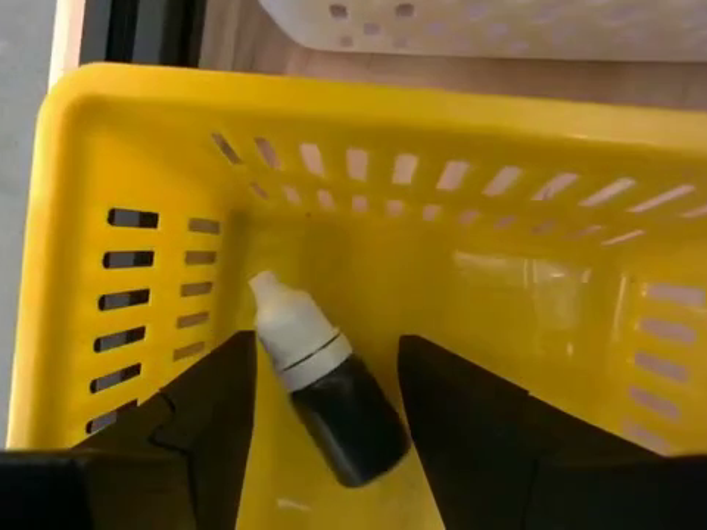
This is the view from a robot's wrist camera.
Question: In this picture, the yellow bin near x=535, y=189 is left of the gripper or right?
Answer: right

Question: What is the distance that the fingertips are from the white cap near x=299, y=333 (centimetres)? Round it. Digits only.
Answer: 2

